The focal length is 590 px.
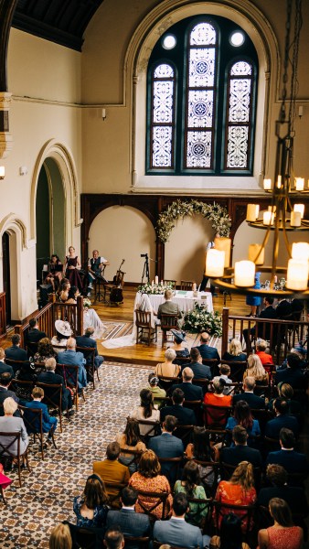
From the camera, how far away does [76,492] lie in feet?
22.6

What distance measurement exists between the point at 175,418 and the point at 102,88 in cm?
1206

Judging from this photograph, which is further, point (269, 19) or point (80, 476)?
point (269, 19)

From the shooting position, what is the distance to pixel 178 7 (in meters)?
15.3

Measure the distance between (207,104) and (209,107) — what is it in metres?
0.09

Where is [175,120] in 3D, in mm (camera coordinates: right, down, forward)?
(607, -4353, 16531)

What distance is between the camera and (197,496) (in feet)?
17.8

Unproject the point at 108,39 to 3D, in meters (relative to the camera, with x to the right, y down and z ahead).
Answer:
(-1.25, -6.36, 15.88)

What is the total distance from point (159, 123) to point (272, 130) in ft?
10.7

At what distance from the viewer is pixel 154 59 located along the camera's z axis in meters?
16.3

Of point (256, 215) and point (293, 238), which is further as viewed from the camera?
point (293, 238)

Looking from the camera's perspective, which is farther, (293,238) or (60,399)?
(293,238)

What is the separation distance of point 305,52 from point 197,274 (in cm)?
648

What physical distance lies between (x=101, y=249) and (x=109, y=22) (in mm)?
6215

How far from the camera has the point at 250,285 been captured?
5.06 metres

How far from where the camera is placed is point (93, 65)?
16.1m

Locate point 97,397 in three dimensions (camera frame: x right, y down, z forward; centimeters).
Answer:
(-93, 201, 955)

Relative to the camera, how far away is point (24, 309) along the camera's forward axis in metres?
13.3

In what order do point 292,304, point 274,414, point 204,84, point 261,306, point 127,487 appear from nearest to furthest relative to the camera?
point 127,487, point 274,414, point 292,304, point 261,306, point 204,84

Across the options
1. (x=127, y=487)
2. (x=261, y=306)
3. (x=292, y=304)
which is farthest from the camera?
(x=261, y=306)

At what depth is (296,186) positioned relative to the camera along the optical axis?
8.77 m

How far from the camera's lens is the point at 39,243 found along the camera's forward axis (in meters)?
16.7

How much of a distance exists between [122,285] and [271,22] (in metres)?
7.73
